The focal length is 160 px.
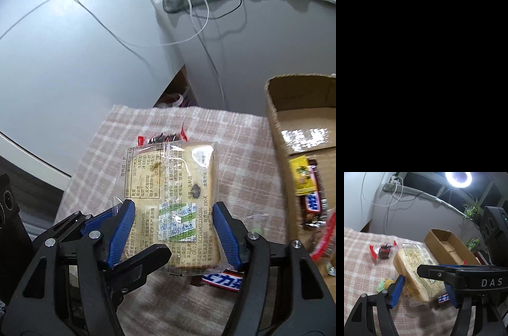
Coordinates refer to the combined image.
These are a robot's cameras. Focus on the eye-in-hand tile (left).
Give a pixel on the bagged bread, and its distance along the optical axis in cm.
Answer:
(171, 196), 12.7 cm

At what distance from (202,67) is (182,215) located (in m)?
0.65

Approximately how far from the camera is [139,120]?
0.31 m

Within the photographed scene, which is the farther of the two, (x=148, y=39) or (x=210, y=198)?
(x=148, y=39)

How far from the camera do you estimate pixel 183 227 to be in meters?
0.12

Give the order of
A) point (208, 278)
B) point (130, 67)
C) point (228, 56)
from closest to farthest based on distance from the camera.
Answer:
point (208, 278), point (130, 67), point (228, 56)

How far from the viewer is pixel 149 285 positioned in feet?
0.54

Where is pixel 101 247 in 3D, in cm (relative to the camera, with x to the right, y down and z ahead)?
(-3.5, 4.1, 7.0)

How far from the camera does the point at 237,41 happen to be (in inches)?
14.59

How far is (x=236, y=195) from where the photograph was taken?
0.17m

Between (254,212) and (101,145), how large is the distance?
32.0 centimetres

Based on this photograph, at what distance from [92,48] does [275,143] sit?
44.6 cm

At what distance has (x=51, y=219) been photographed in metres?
0.43

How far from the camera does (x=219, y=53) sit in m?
0.46

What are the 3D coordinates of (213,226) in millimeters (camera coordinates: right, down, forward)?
(34, 45, 112)

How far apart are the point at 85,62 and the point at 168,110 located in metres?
0.25

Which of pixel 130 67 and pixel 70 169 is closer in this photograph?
pixel 70 169

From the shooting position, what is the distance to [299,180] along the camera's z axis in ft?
0.39

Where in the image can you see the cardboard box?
(321,124)
